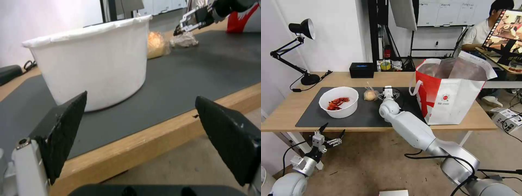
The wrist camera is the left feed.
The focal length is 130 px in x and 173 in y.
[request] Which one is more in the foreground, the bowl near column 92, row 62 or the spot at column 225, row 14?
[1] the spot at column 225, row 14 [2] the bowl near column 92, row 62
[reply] 2
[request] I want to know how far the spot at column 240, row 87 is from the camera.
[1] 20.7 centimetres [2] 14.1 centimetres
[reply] 1
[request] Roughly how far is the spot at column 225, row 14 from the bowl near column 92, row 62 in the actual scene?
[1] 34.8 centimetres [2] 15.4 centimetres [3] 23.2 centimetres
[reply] 1
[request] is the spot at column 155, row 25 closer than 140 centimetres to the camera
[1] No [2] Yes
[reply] 1
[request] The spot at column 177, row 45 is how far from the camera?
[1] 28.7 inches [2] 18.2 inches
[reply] 2
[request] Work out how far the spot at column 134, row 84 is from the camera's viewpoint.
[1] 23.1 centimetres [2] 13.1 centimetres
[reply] 1
